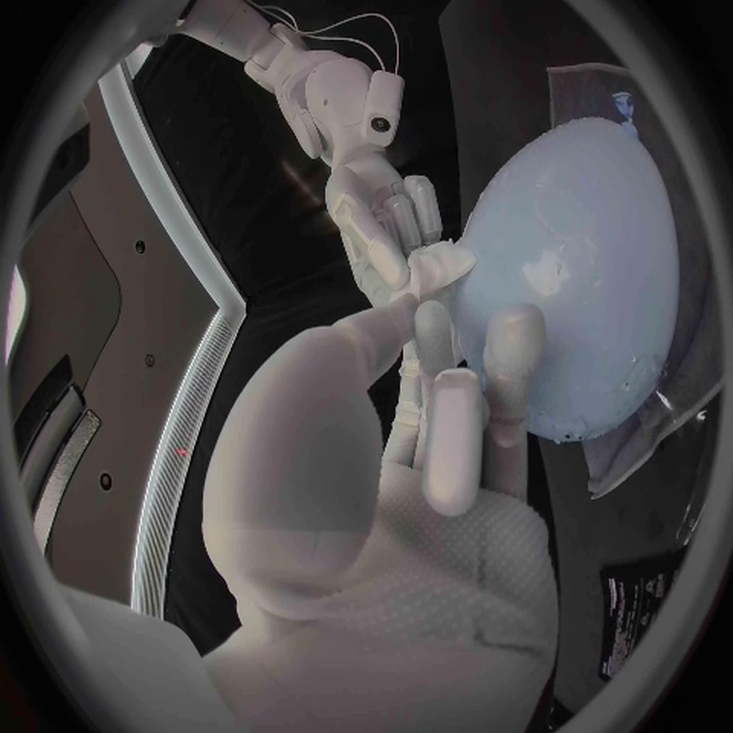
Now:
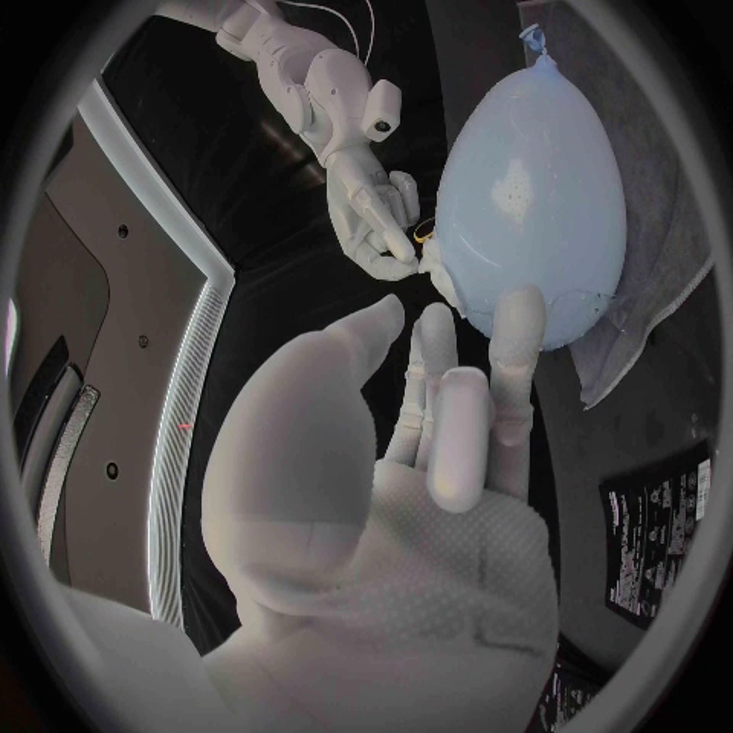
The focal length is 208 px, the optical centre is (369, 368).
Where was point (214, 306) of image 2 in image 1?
[223, 336]
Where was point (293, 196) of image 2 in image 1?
[309, 240]
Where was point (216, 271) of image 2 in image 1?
[228, 301]
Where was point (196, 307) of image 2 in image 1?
[205, 334]
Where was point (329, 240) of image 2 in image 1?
[341, 288]
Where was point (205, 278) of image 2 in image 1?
[216, 307]
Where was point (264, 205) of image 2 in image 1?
[280, 245]
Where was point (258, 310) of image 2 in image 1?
[267, 349]
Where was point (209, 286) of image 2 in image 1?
[220, 316]
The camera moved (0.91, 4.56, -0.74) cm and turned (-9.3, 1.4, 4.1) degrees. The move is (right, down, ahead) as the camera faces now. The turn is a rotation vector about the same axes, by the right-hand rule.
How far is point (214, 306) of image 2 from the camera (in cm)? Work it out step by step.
In image 1: (223, 336)
Lens distortion: too large to triangulate
Depth by eye ≈ 123.4 cm
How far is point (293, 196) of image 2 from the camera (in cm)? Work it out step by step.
In image 1: (309, 240)
Lens distortion: too large to triangulate
Depth by eye ≈ 98.2 cm
